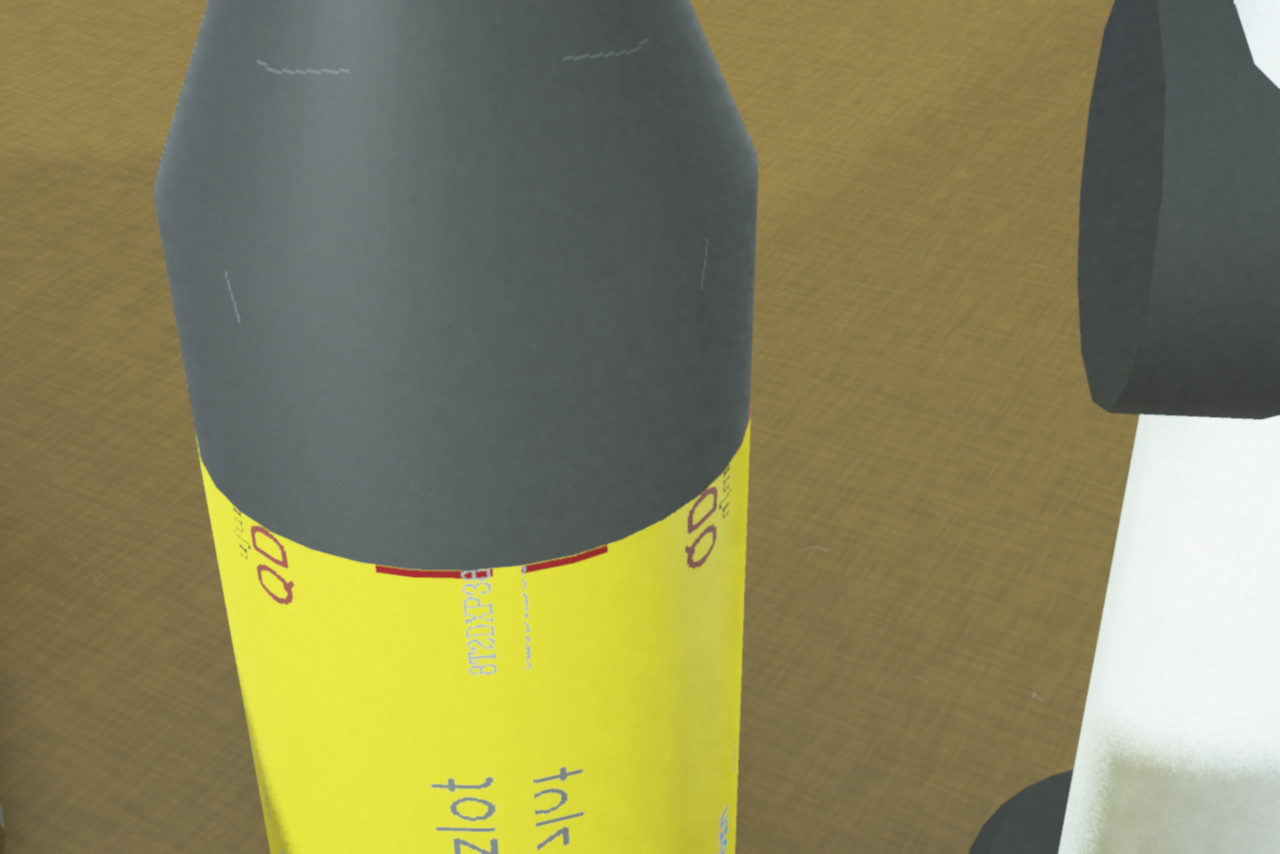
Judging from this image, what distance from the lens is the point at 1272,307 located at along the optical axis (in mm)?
212

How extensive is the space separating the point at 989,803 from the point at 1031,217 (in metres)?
0.283

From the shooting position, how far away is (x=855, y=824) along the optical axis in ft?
1.236

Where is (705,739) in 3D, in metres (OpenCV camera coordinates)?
(0.009, 0.045, 0.250)

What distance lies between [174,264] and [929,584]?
275 millimetres

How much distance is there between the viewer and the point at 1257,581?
24.6 cm

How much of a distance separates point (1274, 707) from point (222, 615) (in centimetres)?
26.6

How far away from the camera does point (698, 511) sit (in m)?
0.224

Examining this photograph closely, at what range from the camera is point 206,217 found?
199mm

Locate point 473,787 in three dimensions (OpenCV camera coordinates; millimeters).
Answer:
(-22, 48, 231)

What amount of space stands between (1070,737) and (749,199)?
227mm

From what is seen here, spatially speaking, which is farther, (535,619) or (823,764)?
(823,764)

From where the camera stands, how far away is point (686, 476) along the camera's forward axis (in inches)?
8.63

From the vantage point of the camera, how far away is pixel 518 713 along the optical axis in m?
0.225

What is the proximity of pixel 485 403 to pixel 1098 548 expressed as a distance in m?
0.294

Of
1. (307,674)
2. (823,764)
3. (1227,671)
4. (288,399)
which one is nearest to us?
(288,399)

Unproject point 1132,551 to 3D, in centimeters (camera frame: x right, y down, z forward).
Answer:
(7.5, 1.9, 26.5)

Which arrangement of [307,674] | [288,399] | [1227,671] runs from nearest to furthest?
[288,399]
[307,674]
[1227,671]

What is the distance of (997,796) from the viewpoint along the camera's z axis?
383 millimetres

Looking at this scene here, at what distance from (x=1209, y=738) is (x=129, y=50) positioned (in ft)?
1.978

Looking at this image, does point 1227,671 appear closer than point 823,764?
Yes

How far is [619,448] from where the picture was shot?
20.8 cm
